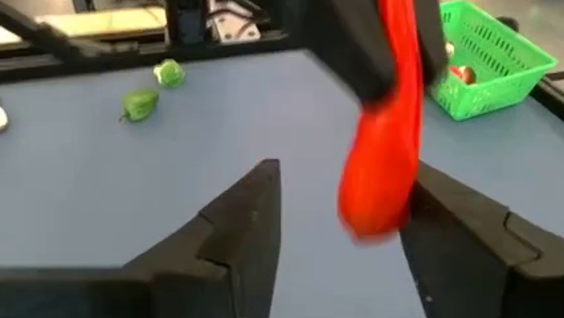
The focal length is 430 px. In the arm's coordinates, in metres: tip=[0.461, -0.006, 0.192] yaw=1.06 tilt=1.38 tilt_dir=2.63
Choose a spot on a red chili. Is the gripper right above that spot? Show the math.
Red chili: pixel (388, 110)
Going straight down, the gripper lands at: (331, 181)
Error right in the image ≈ 0.007 m
Error up in the image ≈ -0.015 m, after correcting for the viewing angle (in raw pixels, the point is above the landing spot)
Image right, in the arm's axes = (cos(yaw), sin(yaw)) = (cos(1.06), sin(1.06)) = (0.489, 0.872)
Image up, in the arm's axes = (-sin(yaw), cos(yaw)) = (-0.872, 0.489)
Move = error right * image right + error up * image up = 0.007 * (0.489, 0.872) + (-0.015) * (-0.872, 0.489) = (0.017, -0.001) m
New position = tip + move = (0.461, -0.006) + (0.017, -0.001) = (0.478, -0.007) m
Distance to move = sqrt(0.017^2 + (-0.001)^2) = 0.017 m
Lined up (within 0.02 m)? 0.017 < 0.02, so yes
